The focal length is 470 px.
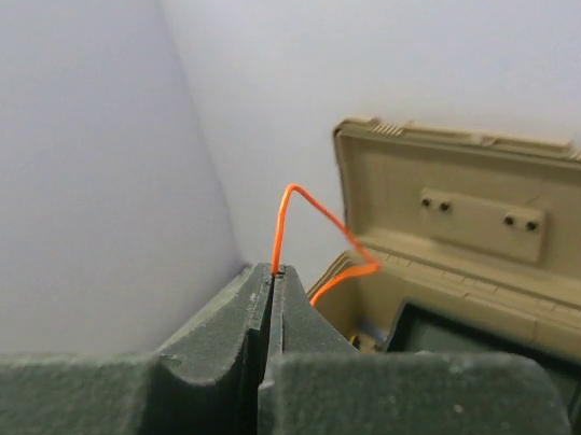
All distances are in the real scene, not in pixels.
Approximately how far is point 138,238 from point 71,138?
235mm

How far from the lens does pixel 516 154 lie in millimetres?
571

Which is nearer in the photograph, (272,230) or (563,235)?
(563,235)

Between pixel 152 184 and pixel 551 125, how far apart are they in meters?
0.686

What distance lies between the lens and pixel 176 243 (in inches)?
39.23

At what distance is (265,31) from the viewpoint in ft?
2.448

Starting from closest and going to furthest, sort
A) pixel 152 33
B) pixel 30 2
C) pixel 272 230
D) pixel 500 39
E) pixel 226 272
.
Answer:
pixel 500 39 < pixel 30 2 < pixel 152 33 < pixel 272 230 < pixel 226 272

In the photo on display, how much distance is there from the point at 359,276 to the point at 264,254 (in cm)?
33.6

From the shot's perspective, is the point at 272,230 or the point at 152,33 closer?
the point at 152,33

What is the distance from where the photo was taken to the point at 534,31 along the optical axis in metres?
0.516

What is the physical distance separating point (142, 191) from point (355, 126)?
44.1 cm

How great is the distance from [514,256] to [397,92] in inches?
11.45

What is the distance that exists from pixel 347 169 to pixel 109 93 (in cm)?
43.1

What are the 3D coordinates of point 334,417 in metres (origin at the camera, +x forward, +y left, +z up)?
(0.031, -0.003, -0.013)

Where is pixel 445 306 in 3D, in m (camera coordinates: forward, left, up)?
(0.742, -0.246, -0.141)

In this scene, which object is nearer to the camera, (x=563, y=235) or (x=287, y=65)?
(x=563, y=235)

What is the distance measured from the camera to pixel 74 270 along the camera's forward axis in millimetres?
824

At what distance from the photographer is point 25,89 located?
697mm

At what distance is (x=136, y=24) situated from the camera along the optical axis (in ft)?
2.681

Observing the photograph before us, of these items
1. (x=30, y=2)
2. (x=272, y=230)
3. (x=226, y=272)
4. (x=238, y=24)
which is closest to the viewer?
(x=30, y=2)

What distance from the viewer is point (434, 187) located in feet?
2.294

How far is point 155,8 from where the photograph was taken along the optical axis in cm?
84.2

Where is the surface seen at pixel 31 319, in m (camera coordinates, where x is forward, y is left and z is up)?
(0.779, 0.432, -0.170)
